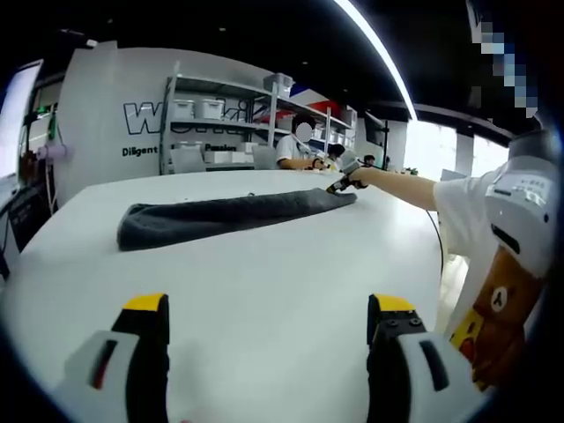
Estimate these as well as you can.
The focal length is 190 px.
What is the depth value of the point at column 281, row 115?
(A) 1.85m (B) 13.24m (C) 6.88m (D) 3.57m

D

What is the depth value of the point at column 154, row 153?
(A) 2.08m (B) 1.04m

A

What is the depth value of the point at column 223, row 144?
(A) 2.84m (B) 1.59m

A

